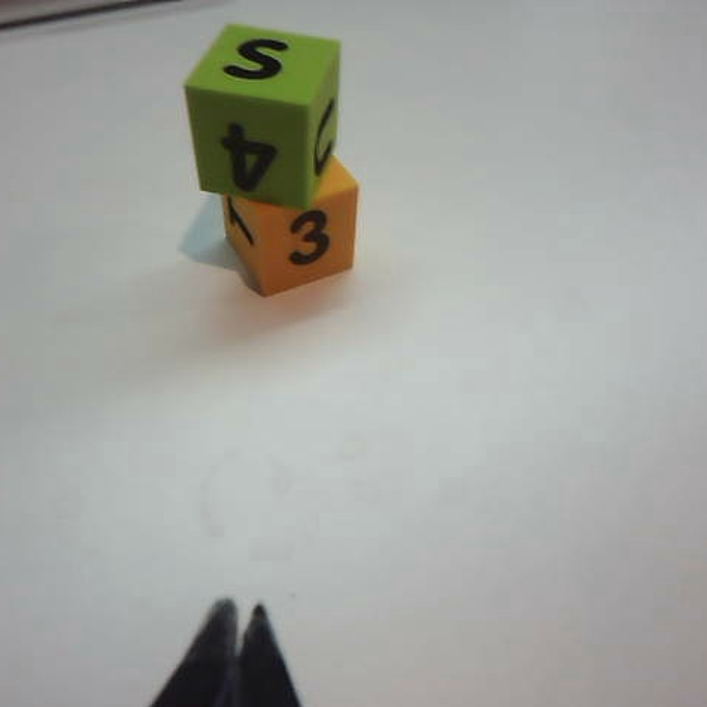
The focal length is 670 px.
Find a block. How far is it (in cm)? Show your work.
Pixel: (263, 88)
Opposite edges: (246, 198), (273, 30)
Size in the image = √((273 - 246)² + (198 - 30)²) = 170 px
True size ≈ 7.0 cm
Depth = focal length · true size / size in the image = 670 · 7.0 / 170 = 27.6 cm
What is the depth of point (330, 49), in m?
0.279
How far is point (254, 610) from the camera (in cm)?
23.6
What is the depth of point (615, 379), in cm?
30.2
